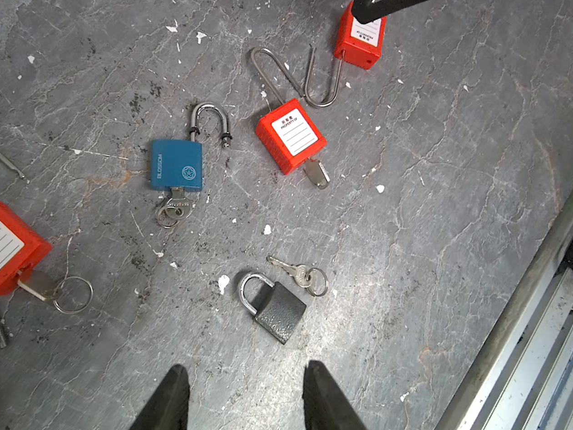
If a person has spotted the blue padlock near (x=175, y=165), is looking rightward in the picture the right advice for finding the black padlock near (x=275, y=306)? yes
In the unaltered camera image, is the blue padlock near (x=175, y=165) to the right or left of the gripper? left
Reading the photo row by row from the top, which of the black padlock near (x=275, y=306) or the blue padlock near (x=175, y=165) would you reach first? the blue padlock
